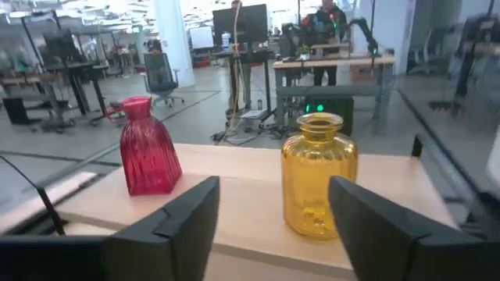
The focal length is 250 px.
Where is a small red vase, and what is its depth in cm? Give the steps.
Pixel: (151, 166)
Edge pixels: (138, 96), (157, 193)
Apparent size = sqrt((157 - 138)^2 + (193 - 96)^2) = 99 px
Real size ≈ 11.2 cm
Distance = focal length * real size / apparent size = 250 * 11.2 / 99 = 28.3 cm
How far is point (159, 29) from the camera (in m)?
4.862
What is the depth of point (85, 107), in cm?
419.9
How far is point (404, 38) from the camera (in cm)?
486.6
